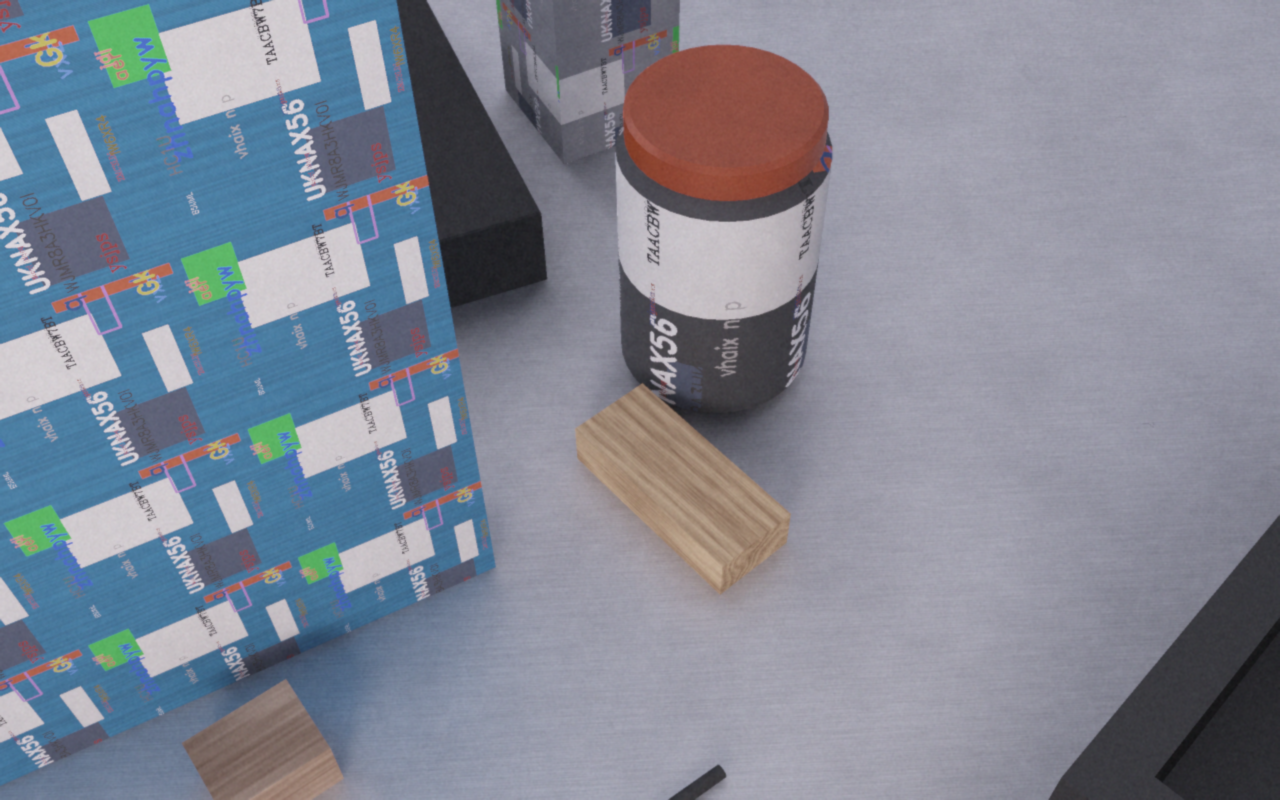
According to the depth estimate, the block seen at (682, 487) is 49cm from the camera.
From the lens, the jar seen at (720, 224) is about 45cm away.
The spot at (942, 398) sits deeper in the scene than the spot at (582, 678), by 8cm.
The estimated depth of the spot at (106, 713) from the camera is 44cm.
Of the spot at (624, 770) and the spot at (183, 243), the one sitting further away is the spot at (624, 770).
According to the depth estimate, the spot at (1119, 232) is 61cm from the camera.
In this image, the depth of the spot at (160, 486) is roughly 38cm.
